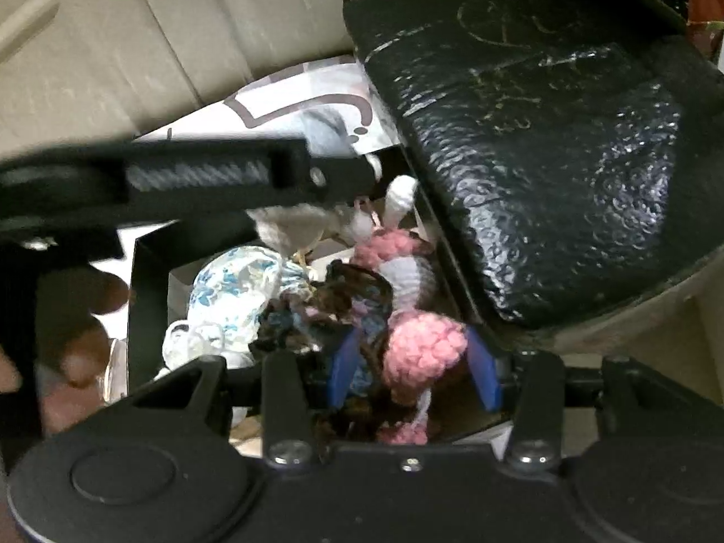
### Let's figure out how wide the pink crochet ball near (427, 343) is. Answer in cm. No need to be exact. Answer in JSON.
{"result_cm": 3}

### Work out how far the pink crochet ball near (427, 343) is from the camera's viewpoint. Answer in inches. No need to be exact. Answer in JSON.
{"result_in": 8}

